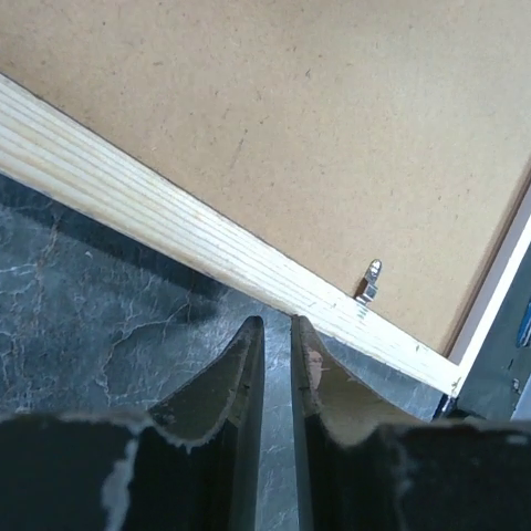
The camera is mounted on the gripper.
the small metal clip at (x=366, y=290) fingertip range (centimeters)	5.1
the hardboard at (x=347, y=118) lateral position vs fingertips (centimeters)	right: 2.4
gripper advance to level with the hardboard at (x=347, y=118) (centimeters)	5.4
